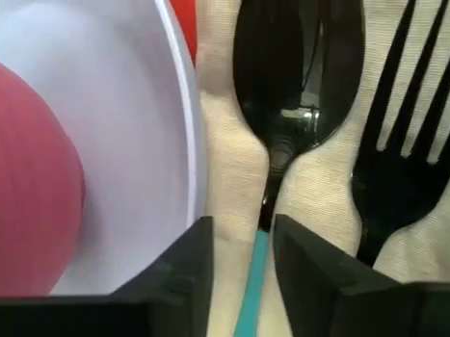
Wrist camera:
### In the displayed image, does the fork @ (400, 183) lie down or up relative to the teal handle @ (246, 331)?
Up

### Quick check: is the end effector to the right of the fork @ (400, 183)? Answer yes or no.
No

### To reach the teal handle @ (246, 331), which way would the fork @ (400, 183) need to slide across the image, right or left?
Left

